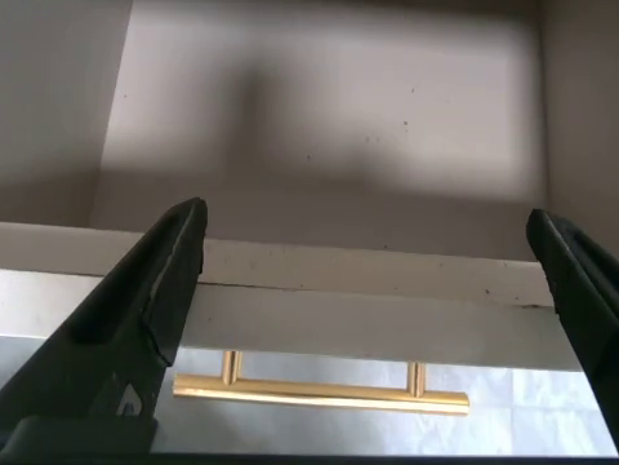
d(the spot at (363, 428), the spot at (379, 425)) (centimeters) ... 2.5
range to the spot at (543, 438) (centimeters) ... 58.3
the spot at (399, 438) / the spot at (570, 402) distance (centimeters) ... 26.0
